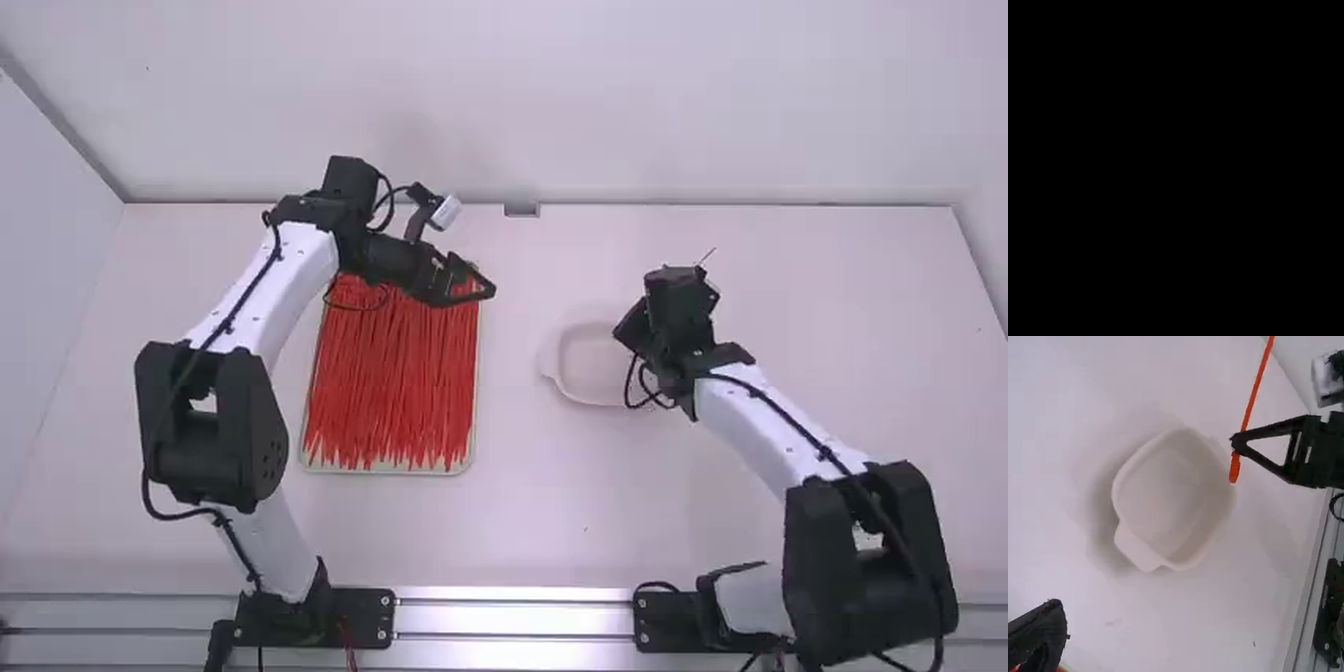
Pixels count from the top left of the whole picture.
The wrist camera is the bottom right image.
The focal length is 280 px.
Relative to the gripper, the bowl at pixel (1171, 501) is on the left.
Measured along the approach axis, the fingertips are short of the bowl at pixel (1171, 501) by 11 inches.
